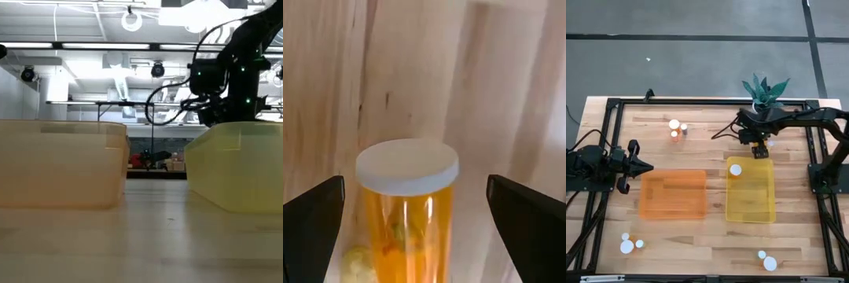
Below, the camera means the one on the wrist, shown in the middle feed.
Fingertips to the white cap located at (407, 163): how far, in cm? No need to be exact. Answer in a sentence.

The gap from the gripper tips to the white cap located at (407, 163) is around 1 centimetre.

